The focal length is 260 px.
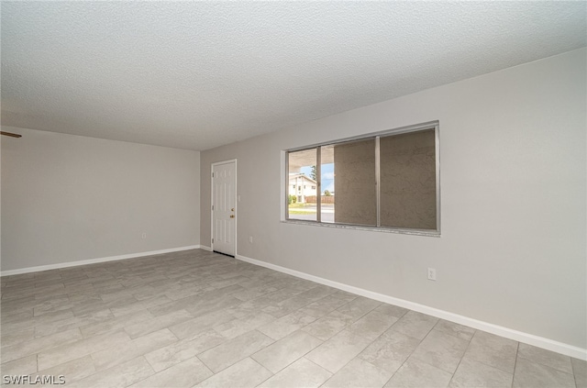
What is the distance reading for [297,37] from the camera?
1.96 meters

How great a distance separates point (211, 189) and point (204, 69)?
13.7 ft

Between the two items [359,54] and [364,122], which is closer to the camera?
[359,54]

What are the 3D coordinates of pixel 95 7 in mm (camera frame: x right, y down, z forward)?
(-1256, -1183, 1646)

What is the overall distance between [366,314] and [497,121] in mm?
2366

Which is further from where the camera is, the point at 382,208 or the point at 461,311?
the point at 382,208

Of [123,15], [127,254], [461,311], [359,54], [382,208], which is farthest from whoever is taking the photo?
[127,254]

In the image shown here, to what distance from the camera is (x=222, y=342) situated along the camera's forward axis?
230 centimetres

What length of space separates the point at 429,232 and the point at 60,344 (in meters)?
3.75

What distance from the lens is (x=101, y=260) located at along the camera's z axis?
523cm

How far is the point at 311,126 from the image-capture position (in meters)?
4.16

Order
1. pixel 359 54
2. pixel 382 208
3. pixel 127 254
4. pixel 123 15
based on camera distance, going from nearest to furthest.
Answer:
pixel 123 15 → pixel 359 54 → pixel 382 208 → pixel 127 254

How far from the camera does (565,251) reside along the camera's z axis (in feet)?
7.13

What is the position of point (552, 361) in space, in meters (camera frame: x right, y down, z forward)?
(2.04, 1.32, 2.04)

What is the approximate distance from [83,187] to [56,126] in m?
1.26

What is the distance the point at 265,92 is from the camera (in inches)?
118

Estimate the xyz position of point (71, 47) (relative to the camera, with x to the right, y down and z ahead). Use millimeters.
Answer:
(-1792, -1182, 2086)

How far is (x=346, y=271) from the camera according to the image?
143 inches

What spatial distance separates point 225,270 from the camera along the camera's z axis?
4629mm

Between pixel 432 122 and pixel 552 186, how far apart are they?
48.0 inches

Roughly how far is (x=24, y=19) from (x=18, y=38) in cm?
32

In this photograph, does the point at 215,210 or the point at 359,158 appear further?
the point at 215,210

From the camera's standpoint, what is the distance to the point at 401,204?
3.29m
